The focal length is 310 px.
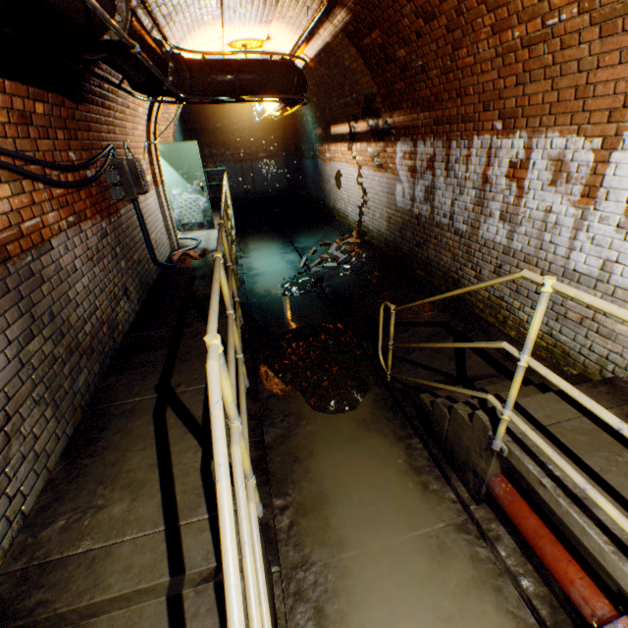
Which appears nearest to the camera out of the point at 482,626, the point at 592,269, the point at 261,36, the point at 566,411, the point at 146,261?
the point at 482,626

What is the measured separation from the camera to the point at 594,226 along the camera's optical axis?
271 cm

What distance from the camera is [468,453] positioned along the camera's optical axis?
2689mm

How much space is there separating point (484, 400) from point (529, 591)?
4.31 ft

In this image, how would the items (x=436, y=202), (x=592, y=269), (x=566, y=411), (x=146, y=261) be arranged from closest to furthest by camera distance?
(x=566, y=411) → (x=592, y=269) → (x=436, y=202) → (x=146, y=261)

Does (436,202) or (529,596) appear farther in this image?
(436,202)

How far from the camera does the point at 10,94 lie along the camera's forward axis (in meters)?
2.25

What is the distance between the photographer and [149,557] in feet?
5.74

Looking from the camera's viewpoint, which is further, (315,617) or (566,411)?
(566,411)

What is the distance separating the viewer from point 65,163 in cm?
303

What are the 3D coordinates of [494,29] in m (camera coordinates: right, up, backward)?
(1.70, 2.68, -2.96)

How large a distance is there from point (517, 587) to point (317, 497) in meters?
1.62

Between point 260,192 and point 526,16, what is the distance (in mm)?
13420

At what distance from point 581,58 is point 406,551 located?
414cm

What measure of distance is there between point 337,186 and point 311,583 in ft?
29.3

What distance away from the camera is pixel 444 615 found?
2197 mm

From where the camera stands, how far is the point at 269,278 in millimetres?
7887

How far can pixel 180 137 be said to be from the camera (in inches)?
443

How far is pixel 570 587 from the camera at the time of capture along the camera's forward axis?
192 centimetres

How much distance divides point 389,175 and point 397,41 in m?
2.15

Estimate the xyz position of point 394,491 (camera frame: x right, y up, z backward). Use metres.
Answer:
(0.77, -1.68, -2.99)

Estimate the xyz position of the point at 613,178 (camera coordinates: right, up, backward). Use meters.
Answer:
(2.38, 1.08, -2.49)

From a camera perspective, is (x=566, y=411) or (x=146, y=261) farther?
(x=146, y=261)
